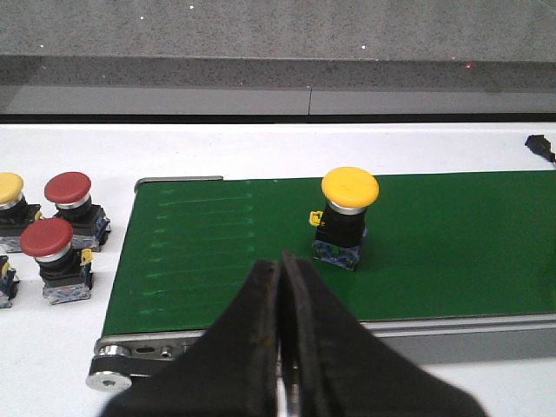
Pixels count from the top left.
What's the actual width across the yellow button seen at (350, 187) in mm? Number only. 39
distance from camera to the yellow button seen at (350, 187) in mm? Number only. 291
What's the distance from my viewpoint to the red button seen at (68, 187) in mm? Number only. 372
